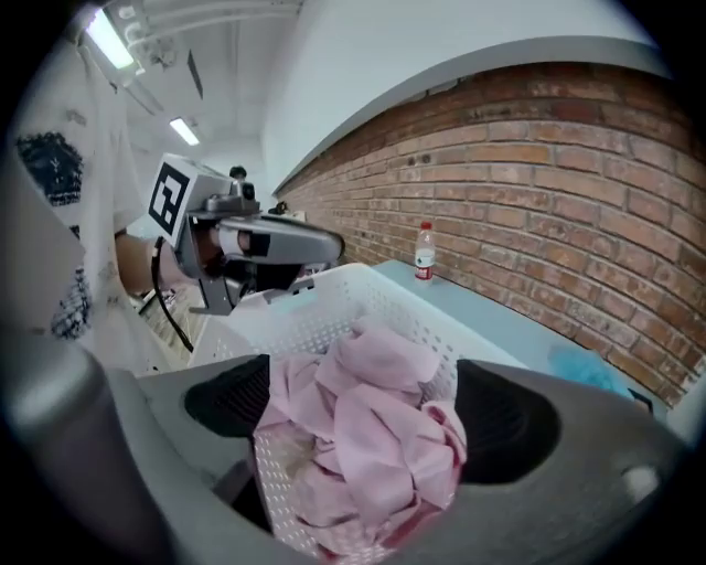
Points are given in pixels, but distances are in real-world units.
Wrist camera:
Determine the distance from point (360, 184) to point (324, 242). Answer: Straight line: 88.7 cm.
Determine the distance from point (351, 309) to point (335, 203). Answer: Straight line: 109.7 cm.
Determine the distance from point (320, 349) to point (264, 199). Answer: Straight line: 389.4 cm.
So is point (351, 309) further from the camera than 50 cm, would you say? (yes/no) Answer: No.
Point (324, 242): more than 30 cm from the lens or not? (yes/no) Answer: No.
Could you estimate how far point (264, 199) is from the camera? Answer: That's 313.0 cm.
